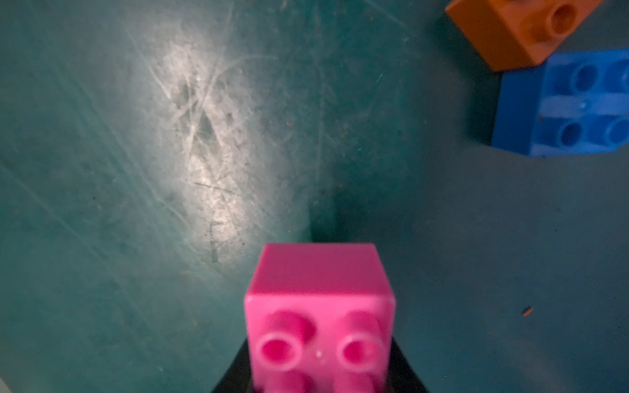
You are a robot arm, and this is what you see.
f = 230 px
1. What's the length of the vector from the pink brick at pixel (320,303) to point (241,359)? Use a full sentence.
In the real scene, the pink brick at pixel (320,303) and point (241,359) are separated by 3.8cm, point to point.
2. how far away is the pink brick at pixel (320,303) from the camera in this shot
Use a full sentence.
The estimated depth of the pink brick at pixel (320,303) from the camera is 6.2cm.
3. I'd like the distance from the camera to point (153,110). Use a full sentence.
Measured from the camera, point (153,110) is 9.2cm away.
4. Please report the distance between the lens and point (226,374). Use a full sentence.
The depth of point (226,374) is 7.0cm.
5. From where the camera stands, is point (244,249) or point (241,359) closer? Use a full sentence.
Looking at point (244,249) and point (241,359), what sits nearer the lens is point (241,359).
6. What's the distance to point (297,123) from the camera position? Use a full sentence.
From where the picture was taken, point (297,123) is about 9.5cm away.
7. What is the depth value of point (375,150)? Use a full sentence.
Point (375,150) appears at a camera distance of 9.9cm.
